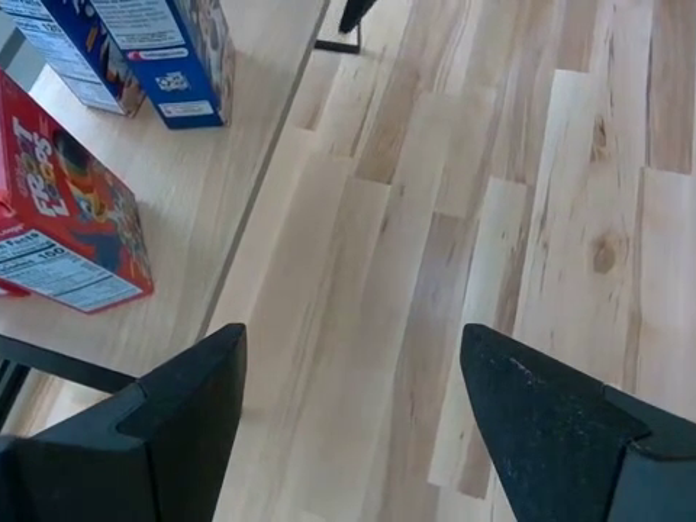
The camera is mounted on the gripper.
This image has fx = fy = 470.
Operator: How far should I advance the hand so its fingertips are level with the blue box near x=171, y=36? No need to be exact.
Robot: ~18 centimeters
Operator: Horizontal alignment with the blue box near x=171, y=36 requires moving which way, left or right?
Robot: Left
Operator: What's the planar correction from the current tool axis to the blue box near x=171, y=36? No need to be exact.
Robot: 9 centimeters to the left / 8 centimeters up
